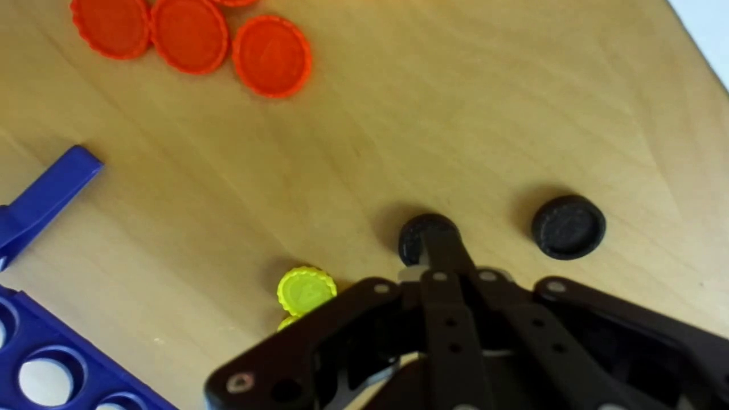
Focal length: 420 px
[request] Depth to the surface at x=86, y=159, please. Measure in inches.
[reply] 7.9 in
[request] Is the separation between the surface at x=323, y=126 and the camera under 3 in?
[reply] no
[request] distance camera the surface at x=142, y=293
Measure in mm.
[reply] 238 mm
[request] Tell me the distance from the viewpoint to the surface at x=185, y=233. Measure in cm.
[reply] 21.8 cm
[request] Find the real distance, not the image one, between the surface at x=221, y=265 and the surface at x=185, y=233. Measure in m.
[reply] 0.025 m
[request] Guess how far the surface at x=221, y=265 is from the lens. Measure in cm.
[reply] 22.4 cm
